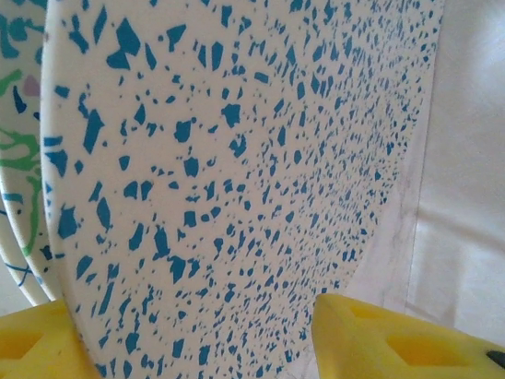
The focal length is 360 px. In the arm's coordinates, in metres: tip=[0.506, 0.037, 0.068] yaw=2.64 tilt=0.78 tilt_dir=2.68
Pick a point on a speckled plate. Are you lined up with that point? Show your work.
Speckled plate: pixel (17, 3)
Where the gripper would land, going straight down: (111, 234)
Gap right in the image ≈ -0.021 m
Gap up in the image ≈ 0.072 m
Image right, in the arm's axes = (cos(yaw), sin(yaw)) = (cos(2.64), sin(2.64)) = (-0.877, 0.481)
Image up, in the arm's axes = (-sin(yaw), cos(yaw)) = (-0.481, -0.877)
Move = gap right × image right + gap up × image up = -0.021 × (-0.877, 0.481) + 0.072 × (-0.481, -0.877) = (-0.016, -0.073) m
Target = tip + move = (0.506, 0.037) + (-0.016, -0.073) = (0.490, -0.036) m
Distance to move = √((-0.016)² + (-0.073)²) = 0.075 m
Lined up (within 0.02 m)? 0.075 ≥ 0.02, so no
